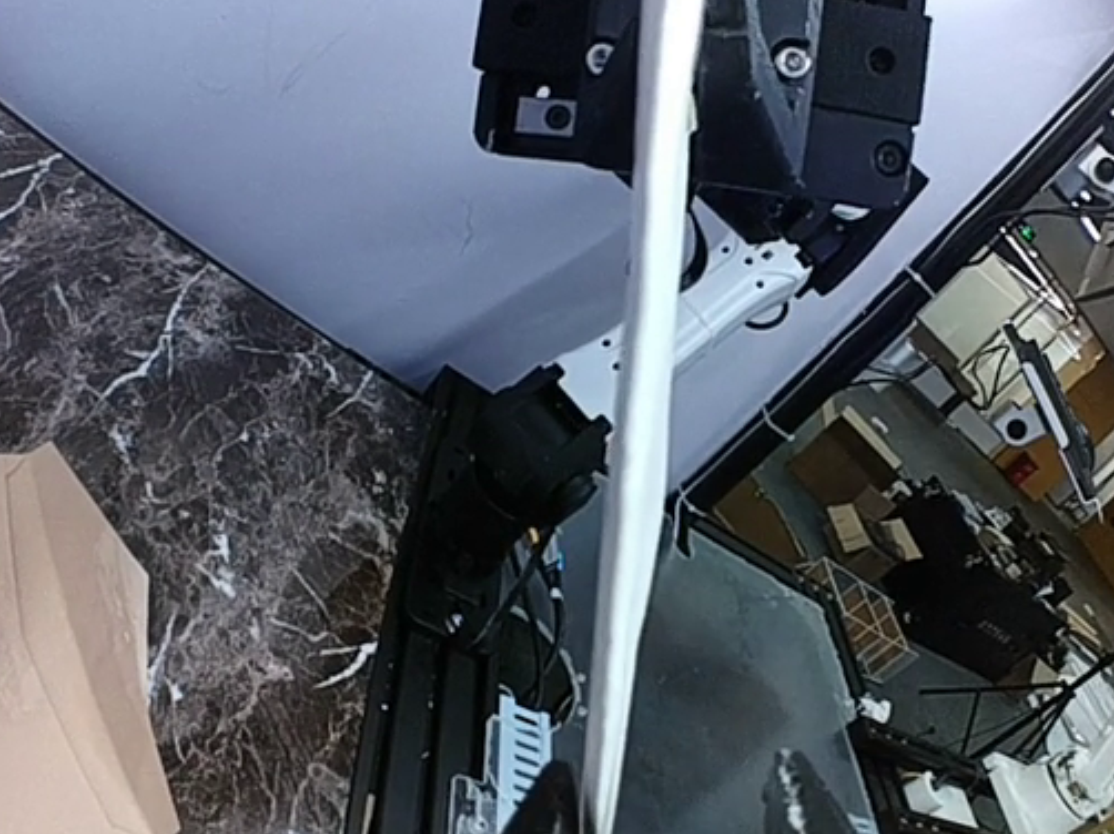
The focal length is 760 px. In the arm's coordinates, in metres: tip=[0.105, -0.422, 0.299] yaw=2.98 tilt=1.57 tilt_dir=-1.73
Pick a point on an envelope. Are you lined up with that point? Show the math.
Envelope: at (67, 790)
Spot straight below the gripper: below the image
Gap right in the image ≈ -0.089 m
Gap up in the image ≈ 0.068 m
Image right, in the arm's axes = (cos(yaw), sin(yaw)) = (cos(2.98), sin(2.98)) = (-0.987, 0.161)
Image up, in the arm's axes = (-sin(yaw), cos(yaw)) = (-0.161, -0.987)
Move = gap right × image right + gap up × image up = -0.089 × (-0.987, 0.161) + 0.068 × (-0.161, -0.987) = (0.077, -0.081) m
New position = tip + move = (0.105, -0.422) + (0.077, -0.081) = (0.182, -0.503) m
Distance to move = √(0.077² + (-0.081)²) = 0.112 m
Lined up (within 0.02 m)? 0.112 ≥ 0.02, so no
